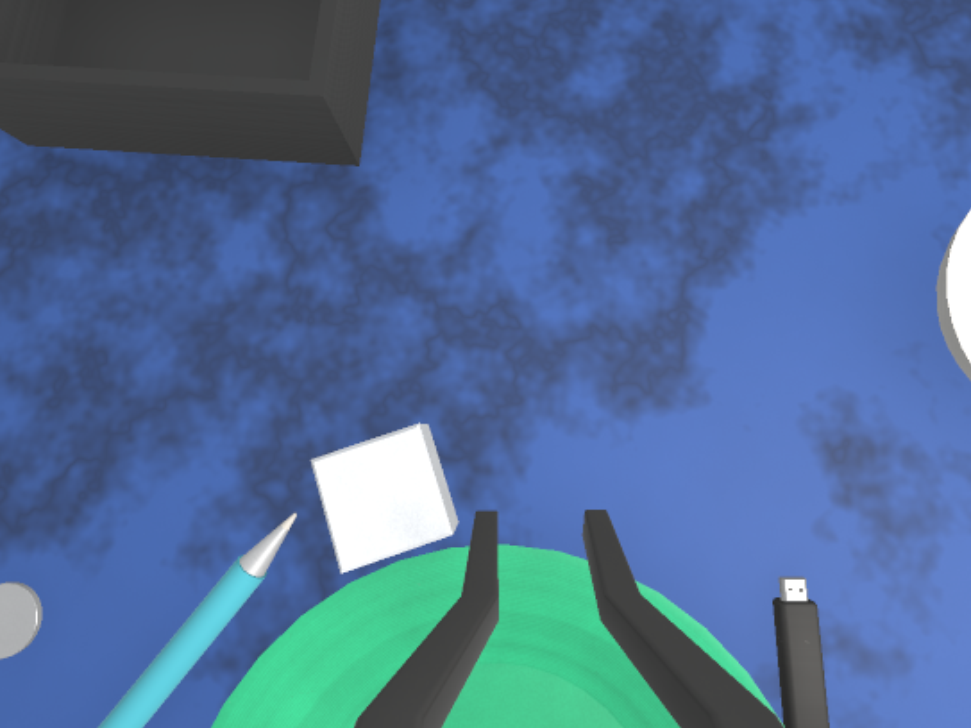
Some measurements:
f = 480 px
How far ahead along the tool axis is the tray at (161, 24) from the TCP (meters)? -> ~0.143 m.
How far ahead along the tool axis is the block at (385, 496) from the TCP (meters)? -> ~0.022 m.
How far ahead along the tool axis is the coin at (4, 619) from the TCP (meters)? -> ~0.015 m.
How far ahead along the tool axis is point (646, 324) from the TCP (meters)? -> ~0.073 m.
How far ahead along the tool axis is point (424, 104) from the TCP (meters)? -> ~0.125 m.
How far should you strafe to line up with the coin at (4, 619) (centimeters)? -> 17.0 cm to the left.
